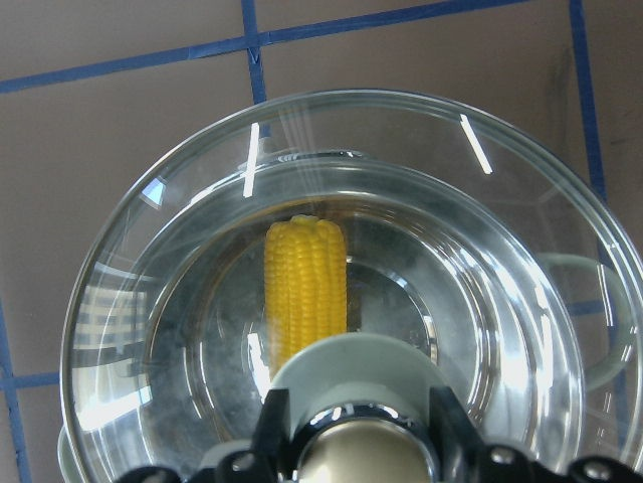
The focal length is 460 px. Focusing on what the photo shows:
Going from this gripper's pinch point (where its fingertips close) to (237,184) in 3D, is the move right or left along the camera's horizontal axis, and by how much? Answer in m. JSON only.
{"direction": "left", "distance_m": 0.053}

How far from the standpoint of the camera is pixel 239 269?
0.259 metres

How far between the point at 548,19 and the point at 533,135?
8.5 centimetres

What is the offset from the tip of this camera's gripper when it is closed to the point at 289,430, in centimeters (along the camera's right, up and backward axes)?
(-2.2, 0.2, 1.9)

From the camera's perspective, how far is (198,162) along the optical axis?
19.9 cm

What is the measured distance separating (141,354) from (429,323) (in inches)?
6.61

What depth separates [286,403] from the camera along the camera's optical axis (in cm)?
14.4

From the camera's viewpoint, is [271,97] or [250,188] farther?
[271,97]

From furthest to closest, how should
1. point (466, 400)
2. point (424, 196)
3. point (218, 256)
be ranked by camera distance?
point (466, 400) → point (218, 256) → point (424, 196)

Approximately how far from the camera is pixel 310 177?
0.221 meters

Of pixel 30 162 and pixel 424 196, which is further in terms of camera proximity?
pixel 30 162

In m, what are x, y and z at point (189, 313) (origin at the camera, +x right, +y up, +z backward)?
(-0.073, -0.040, -0.245)

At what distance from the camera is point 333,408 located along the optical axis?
0.134 metres

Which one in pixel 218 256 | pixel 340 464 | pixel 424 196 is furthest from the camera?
pixel 218 256

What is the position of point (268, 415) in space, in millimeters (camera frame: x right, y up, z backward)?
(-17, -52, -135)

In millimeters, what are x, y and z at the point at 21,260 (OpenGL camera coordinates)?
(-246, -17, -372)

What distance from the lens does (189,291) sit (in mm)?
239

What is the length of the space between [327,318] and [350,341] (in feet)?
0.369

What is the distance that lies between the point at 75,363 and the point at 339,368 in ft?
0.400

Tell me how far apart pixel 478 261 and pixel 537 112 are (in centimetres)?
17.1

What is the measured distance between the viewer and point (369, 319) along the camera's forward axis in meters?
0.307

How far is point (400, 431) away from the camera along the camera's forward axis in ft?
0.424

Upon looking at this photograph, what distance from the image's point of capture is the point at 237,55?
354mm

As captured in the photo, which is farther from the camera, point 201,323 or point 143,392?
point 201,323

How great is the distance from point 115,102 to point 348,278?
0.755ft

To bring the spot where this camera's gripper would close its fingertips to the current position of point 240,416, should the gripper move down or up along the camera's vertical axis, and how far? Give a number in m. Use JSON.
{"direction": "down", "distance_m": 0.045}

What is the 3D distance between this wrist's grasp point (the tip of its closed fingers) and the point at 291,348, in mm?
111
